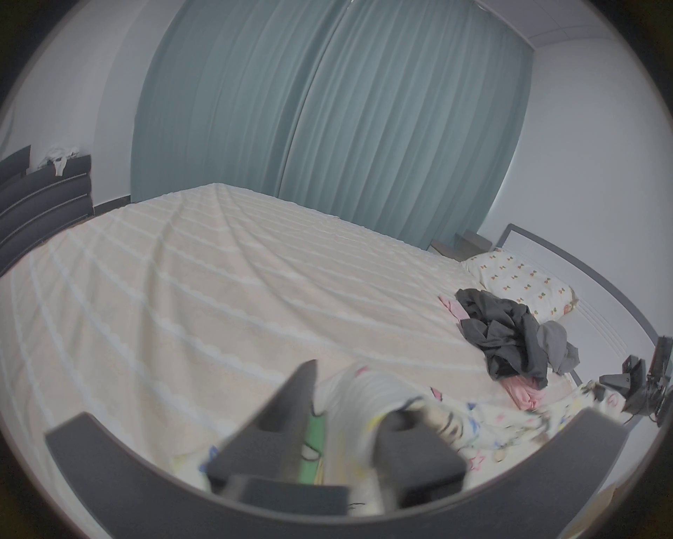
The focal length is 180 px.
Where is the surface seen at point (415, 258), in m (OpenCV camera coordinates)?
(0.380, -0.051, 0.819)

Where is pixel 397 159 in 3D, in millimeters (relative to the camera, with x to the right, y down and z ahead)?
(428, -762, 1100)

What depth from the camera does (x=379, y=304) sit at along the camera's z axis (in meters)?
0.411

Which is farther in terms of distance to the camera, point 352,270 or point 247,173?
point 247,173

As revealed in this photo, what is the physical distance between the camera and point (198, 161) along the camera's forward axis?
106.7 centimetres

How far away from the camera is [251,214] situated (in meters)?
0.640

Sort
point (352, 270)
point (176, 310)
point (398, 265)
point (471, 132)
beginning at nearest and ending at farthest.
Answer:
point (176, 310)
point (352, 270)
point (398, 265)
point (471, 132)

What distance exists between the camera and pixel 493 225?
118.5 cm

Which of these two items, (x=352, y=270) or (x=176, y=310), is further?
(x=352, y=270)

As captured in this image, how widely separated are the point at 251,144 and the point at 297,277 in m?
1.214

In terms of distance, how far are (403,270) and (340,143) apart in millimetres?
971

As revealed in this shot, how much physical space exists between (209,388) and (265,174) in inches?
52.51

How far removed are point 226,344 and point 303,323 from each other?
0.397ft

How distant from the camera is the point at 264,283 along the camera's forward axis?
0.330 m

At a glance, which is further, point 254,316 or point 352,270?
point 352,270

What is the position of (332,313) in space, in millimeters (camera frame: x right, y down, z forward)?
(-6, 82, 335)

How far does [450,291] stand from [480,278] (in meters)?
0.475

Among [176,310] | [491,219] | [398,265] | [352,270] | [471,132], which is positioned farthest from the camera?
[491,219]

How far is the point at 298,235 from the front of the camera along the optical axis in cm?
60.9

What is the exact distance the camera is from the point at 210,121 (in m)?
0.929

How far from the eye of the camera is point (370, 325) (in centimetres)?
34.0

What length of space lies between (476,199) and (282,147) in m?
1.604

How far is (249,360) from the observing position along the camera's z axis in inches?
7.92
